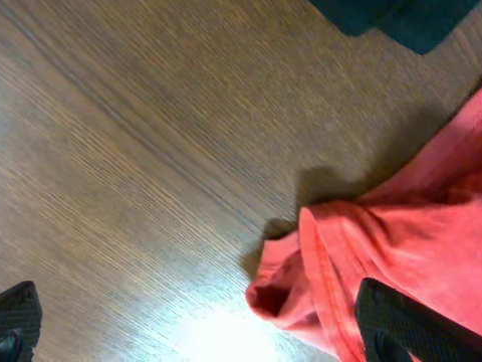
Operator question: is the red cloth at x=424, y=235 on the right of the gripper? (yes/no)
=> yes
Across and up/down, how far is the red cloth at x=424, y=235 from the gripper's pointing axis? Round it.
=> 13 cm to the right, then 4 cm down
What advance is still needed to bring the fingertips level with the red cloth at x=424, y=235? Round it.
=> 9 cm
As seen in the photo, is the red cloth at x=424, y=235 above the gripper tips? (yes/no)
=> yes
